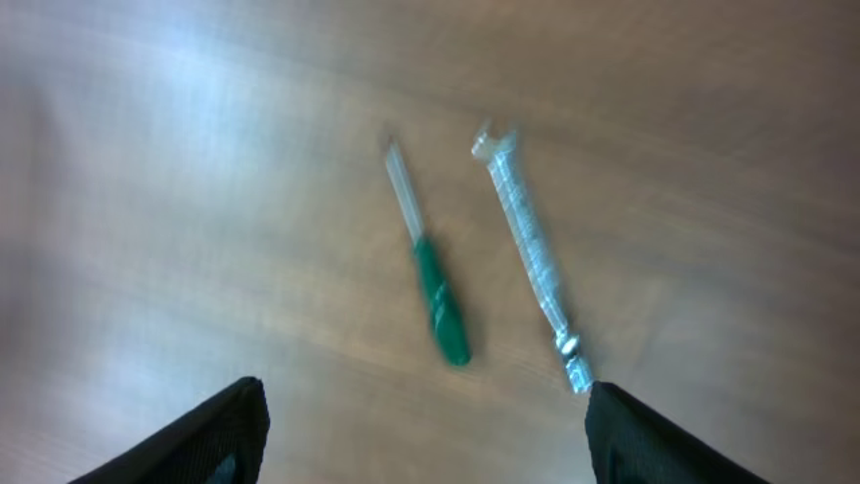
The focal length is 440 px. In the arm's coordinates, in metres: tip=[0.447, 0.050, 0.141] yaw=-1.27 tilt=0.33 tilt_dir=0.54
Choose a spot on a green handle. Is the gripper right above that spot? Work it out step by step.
Green handle: pixel (446, 317)
Where the gripper would land: (449, 273)
Error right in the picture: about -0.001 m
Error up in the picture: about -0.024 m
Picture right, in the arm's axes = (cos(yaw), sin(yaw)) = (cos(-1.27), sin(-1.27)) = (0.296, -0.955)
Picture up, in the arm's axes = (-sin(yaw), cos(yaw)) = (0.955, 0.296)
Move = error right * picture right + error up * picture up = -0.001 * (0.296, -0.955) + (-0.024) * (0.955, 0.296) = (-0.023, -0.006) m
Target = tip + move = (0.447, 0.050) + (-0.023, -0.006) = (0.424, 0.044) m
Length of the move = sqrt((-0.023)^2 + (-0.006)^2) = 0.024 m
Lined up (within 0.02 m)? 0.024 >= 0.02, so no
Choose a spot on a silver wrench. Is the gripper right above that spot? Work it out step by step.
Silver wrench: pixel (493, 152)
Where the gripper would land: (449, 273)
Error right in the picture: about 0.023 m
Error up in the picture: about 0.067 m
Picture right, in the arm's axes = (cos(yaw), sin(yaw)) = (cos(-1.27), sin(-1.27)) = (0.296, -0.955)
Picture up, in the arm's axes = (-sin(yaw), cos(yaw)) = (0.955, 0.296)
Move = error right * picture right + error up * picture up = 0.023 * (0.296, -0.955) + 0.067 * (0.955, 0.296) = (0.071, -0.002) m
Target = tip + move = (0.447, 0.050) + (0.071, -0.002) = (0.518, 0.048) m
Length of the move = sqrt(0.071^2 + (-0.002)^2) = 0.071 m
Lined up (within 0.02 m)? 0.071 >= 0.02, so no
